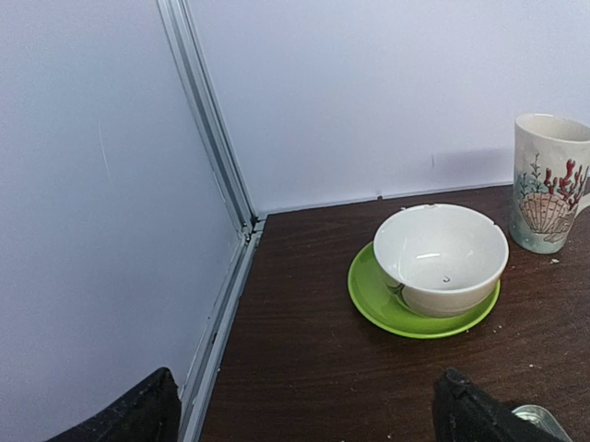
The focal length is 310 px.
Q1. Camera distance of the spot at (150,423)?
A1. approx. 7.3 centimeters

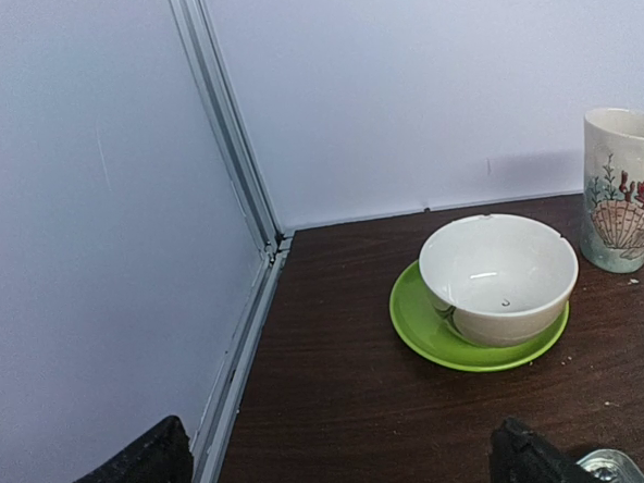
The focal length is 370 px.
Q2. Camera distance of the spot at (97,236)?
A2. approx. 23.3 centimeters

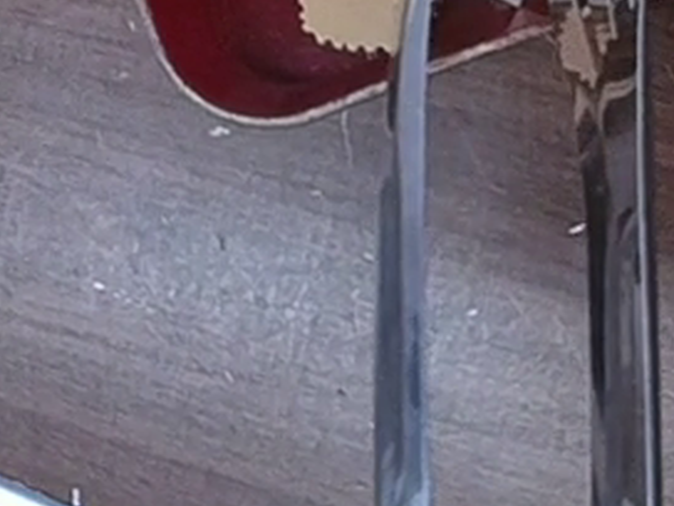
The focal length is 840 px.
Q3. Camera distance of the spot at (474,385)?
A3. approx. 19.9 centimeters

